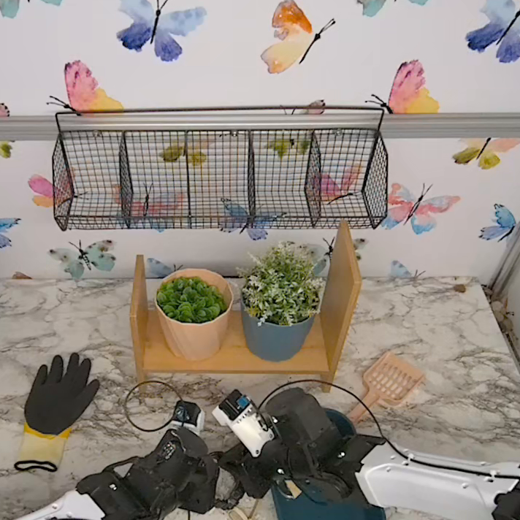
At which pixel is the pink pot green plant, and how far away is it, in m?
(193, 307), 0.930 m
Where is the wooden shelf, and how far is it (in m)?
(347, 264), 0.856 m
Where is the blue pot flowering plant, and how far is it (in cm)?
(280, 290), 90.2 cm
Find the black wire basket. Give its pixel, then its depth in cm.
(331, 169), 99.6 cm
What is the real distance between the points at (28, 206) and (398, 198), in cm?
74.1
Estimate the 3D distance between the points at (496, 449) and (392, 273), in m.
0.45
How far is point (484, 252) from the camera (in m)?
1.18
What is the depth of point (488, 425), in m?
1.02
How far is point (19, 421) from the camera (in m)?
1.01
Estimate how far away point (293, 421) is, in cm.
70.0
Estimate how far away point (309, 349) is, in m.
1.03
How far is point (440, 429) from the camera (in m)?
1.01
